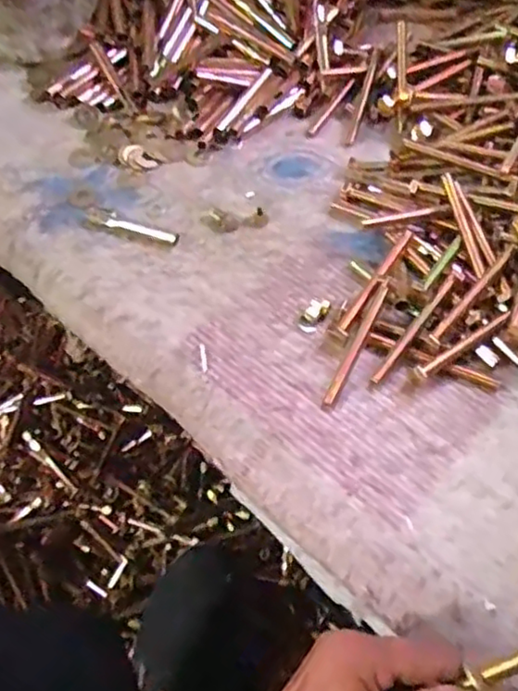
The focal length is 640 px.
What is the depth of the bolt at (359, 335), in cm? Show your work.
Endpoints: (387, 279), (325, 407)
Real size ≈ 10.2 cm
Size in pixels = sqrt((387 - 325)^2 + (407 - 279)^2) = 142 px
Distance from the camera = focal length * real size / size in pixels = 640 * 10.2 / 142 = 46.0 cm
